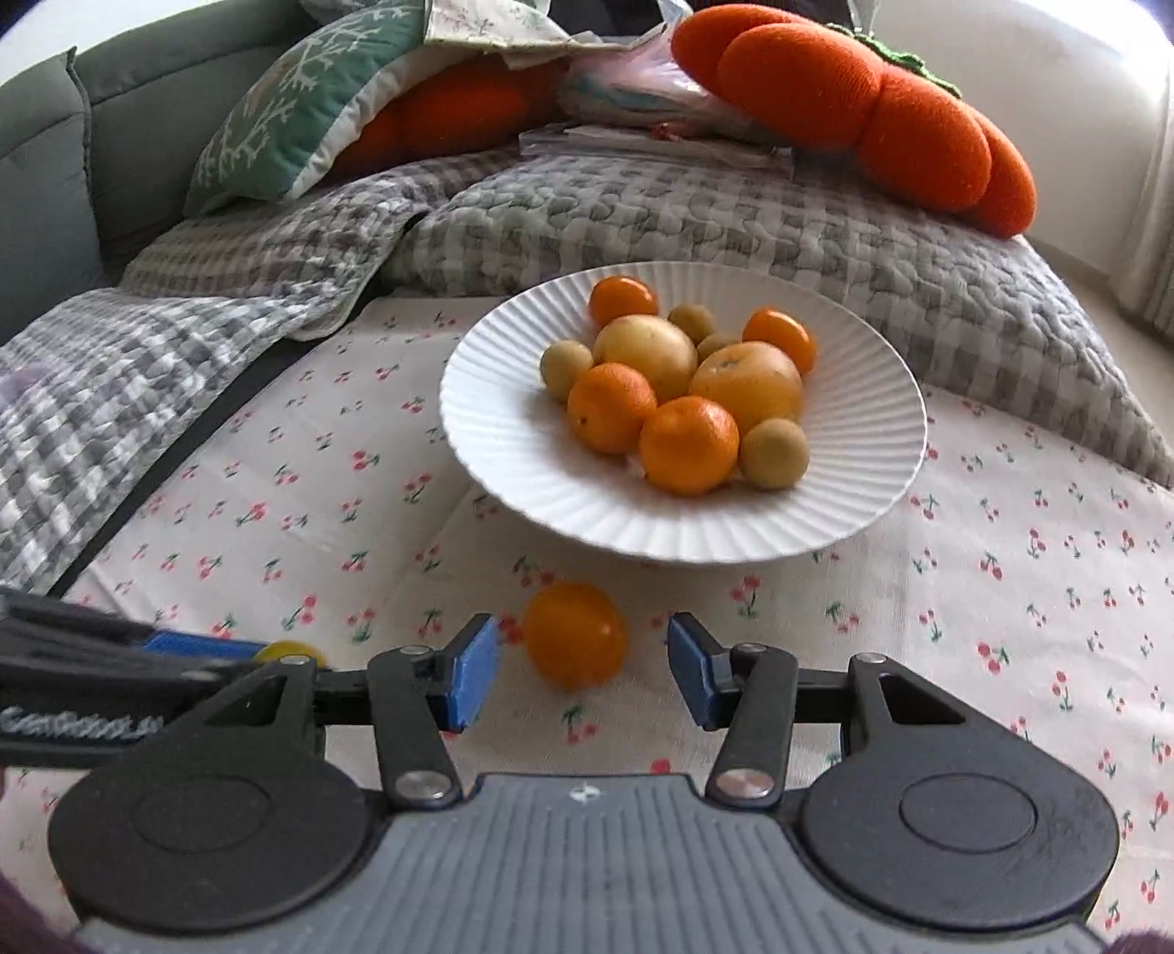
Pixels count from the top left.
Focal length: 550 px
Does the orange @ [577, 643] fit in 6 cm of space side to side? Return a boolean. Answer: true
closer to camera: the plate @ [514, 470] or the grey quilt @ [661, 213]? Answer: the plate
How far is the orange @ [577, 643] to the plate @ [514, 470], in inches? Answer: roughly 2.7 in
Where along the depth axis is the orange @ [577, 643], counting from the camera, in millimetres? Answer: roughly 165 mm
